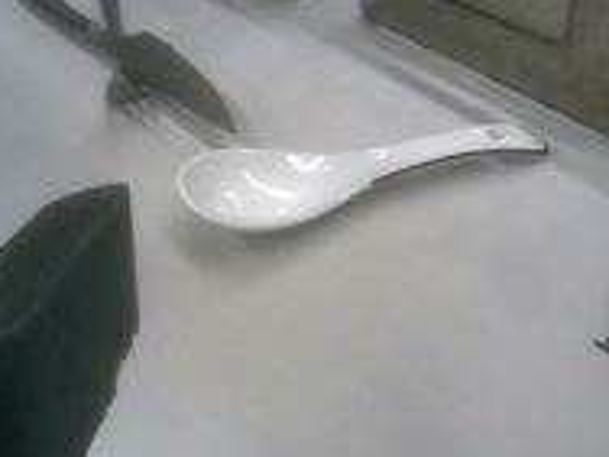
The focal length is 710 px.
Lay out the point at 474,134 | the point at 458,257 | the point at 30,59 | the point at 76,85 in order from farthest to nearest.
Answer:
1. the point at 30,59
2. the point at 76,85
3. the point at 474,134
4. the point at 458,257

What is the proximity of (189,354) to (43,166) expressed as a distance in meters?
0.121

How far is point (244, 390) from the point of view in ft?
0.700

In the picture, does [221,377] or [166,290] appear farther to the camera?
[166,290]

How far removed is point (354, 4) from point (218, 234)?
158 mm

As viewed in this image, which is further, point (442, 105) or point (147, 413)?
point (442, 105)

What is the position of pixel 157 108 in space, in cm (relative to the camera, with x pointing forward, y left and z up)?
(31.1, 6.5, 5.4)

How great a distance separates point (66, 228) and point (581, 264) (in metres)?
0.186

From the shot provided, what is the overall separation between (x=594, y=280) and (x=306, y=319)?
92 mm

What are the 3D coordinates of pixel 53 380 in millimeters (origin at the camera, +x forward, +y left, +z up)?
(73, 25, -15)

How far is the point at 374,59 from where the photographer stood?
1.035ft

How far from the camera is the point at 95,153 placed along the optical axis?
0.296m

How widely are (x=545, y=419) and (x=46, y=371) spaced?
0.518 ft

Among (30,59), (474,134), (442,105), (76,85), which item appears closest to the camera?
(474,134)

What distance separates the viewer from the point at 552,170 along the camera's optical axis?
25.6 cm

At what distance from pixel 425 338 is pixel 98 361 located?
0.145 m

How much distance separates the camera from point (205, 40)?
0.343m

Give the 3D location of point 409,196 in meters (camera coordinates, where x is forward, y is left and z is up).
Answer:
(0.256, -0.038, 0.012)

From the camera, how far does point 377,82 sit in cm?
30.3

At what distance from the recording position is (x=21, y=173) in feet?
0.965

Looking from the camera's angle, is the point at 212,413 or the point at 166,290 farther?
the point at 166,290

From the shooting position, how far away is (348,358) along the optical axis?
21.6 centimetres

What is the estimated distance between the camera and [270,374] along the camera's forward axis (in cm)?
21.5
